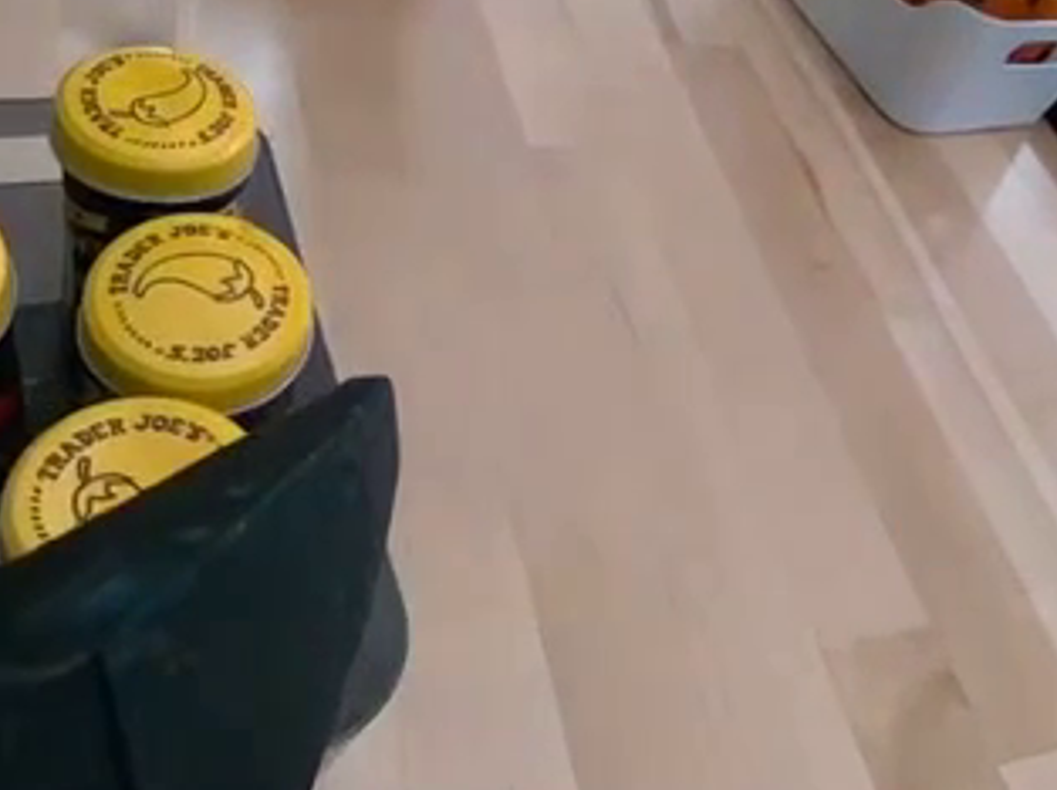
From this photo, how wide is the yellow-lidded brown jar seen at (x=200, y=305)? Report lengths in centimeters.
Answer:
4.8 cm
